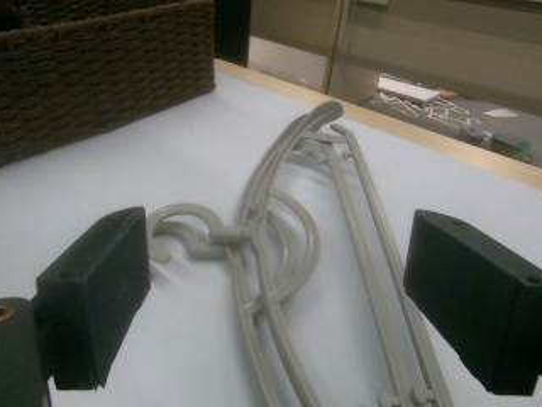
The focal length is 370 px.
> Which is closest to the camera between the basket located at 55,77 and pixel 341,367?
pixel 341,367
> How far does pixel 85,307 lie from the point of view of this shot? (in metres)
0.06 m
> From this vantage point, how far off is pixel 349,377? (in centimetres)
22 cm
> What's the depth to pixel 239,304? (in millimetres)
244 mm
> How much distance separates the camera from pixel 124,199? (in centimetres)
33 cm
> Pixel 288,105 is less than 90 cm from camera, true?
yes
